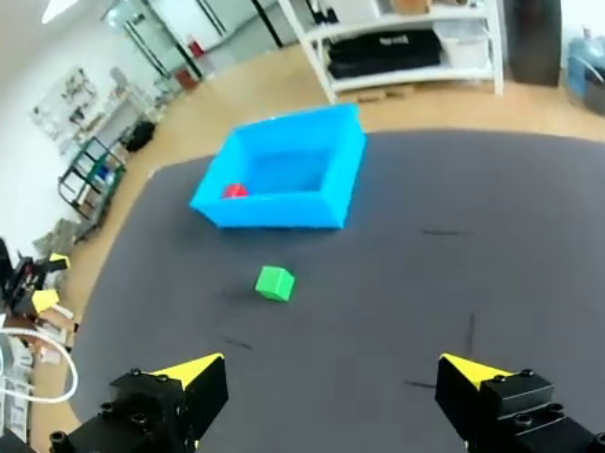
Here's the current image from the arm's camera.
Estimate the distance that separates the small red cube at (236, 189) and the green cube at (276, 282).
Answer: ~19 cm
the green cube at (276, 282) how wide
Answer: ~4 cm
Which is nearer to the camera, would you say: the green cube at (276, 282) or the small red cube at (236, 189)?
Answer: the green cube
